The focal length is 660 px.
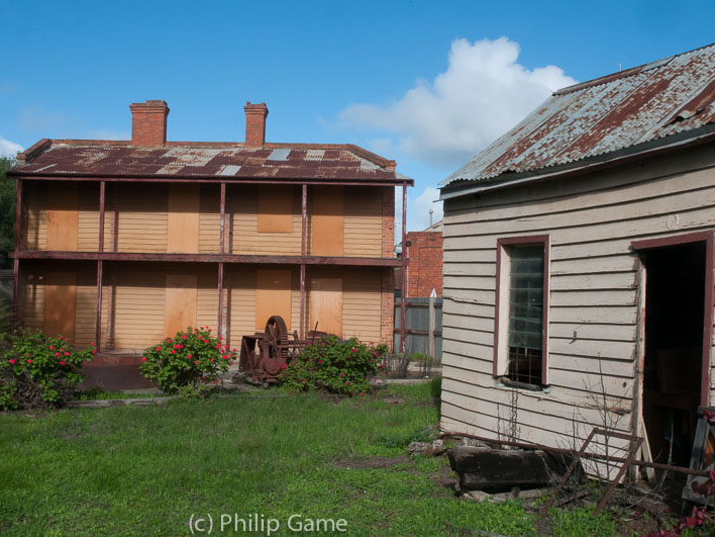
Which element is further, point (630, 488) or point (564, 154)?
point (564, 154)

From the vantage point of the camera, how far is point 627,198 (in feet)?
20.5

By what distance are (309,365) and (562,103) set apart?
6252 mm

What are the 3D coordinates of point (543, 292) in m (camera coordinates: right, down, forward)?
(2.00, 0.26, 7.08)

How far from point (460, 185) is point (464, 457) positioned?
145 inches

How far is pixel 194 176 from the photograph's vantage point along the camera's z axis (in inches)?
737

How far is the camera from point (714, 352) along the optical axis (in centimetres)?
525

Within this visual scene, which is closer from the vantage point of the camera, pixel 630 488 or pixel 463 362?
pixel 630 488

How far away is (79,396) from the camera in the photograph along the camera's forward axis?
11.2 meters

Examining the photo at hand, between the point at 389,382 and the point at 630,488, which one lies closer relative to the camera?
the point at 630,488

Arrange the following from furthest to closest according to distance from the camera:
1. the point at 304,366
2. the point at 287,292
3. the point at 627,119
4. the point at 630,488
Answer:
the point at 287,292 → the point at 304,366 → the point at 627,119 → the point at 630,488

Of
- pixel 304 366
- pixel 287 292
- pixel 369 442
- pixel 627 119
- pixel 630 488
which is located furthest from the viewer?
pixel 287 292

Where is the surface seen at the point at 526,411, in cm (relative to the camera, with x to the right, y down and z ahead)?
(185, 156, 723)

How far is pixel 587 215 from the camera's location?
666 cm

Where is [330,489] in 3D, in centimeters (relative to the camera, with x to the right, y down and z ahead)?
(-25, 206, 616)

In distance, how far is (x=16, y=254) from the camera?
1908 centimetres

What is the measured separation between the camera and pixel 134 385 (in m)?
13.3

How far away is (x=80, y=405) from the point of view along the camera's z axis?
1051 centimetres

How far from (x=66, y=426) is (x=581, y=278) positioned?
6912 mm

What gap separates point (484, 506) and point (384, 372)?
32.8 feet

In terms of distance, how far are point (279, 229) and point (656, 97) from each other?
47.5ft

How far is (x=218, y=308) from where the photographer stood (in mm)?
18778

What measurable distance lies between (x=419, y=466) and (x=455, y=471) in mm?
1215
